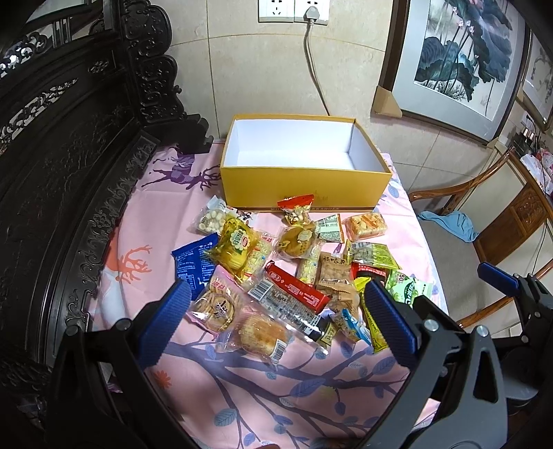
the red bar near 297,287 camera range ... 31.3 centimetres
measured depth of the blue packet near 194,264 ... 33.0 centimetres
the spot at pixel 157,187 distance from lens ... 48.4 centimetres
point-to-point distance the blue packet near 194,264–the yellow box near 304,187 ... 23.6 centimetres
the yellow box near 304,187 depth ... 37.9 centimetres
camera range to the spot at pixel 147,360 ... 6.2 centimetres
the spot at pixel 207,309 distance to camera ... 28.1 centimetres
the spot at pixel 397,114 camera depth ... 49.2 centimetres
